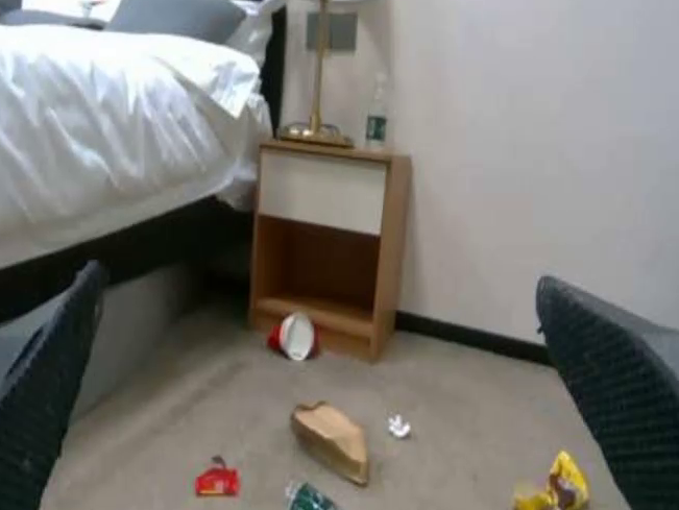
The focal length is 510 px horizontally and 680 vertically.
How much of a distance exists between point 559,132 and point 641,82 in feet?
0.63

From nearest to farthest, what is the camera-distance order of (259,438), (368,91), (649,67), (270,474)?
(270,474), (259,438), (649,67), (368,91)

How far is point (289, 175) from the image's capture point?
1328mm

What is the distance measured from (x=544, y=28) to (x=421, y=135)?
36.0cm

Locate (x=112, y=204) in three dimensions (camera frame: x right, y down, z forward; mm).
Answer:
(-414, -69, 892)

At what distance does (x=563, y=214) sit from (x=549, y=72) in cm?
28.0

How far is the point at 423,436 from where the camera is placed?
1.05 metres

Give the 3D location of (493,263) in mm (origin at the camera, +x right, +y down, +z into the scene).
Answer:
(433, 20, 1499)

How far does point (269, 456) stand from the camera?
90.2cm

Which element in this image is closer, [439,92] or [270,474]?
[270,474]

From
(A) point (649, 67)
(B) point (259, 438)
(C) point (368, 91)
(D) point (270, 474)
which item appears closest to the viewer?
(D) point (270, 474)

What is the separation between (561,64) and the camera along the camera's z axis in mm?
1387

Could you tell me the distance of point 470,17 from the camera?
1435mm

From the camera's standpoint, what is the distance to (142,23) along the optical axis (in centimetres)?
132.4

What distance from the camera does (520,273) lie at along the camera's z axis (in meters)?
1.48

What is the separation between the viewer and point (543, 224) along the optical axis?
1.45 metres

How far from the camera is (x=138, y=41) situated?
106.1 centimetres

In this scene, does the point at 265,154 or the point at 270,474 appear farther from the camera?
the point at 265,154

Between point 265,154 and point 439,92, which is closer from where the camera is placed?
point 265,154

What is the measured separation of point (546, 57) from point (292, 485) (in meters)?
1.06

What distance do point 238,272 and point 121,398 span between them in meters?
0.72

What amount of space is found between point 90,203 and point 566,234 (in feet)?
3.91

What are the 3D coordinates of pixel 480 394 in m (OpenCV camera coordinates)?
(0.338, 0.256, 1.259)
